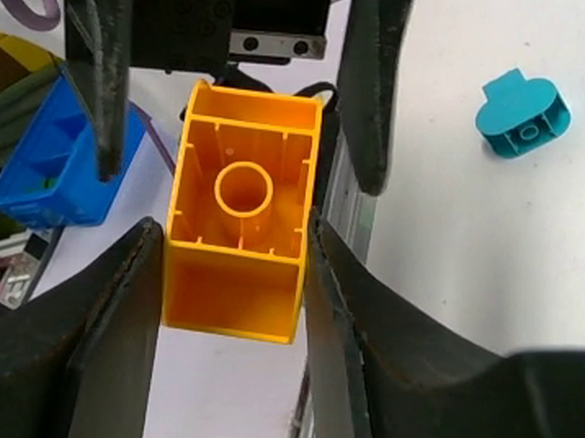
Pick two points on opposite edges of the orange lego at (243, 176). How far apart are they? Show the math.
Physical span ≈ 5.8 cm
Endpoints: (226, 333), (253, 91)
Apparent span = √((253 - 226)² + (333 - 91)²) = 244 px
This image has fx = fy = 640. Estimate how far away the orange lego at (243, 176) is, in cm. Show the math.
Distance from the camera = focal length × physical span / apparent span = 640 × 5.8 / 244 = 15.2 cm
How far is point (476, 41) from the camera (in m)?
0.605
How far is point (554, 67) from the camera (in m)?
0.524
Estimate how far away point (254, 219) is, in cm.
14.3
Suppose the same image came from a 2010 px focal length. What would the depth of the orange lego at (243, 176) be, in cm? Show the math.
Distance from the camera = focal length × physical span / apparent span = 2010 × 5.8 / 244 = 47.8 cm
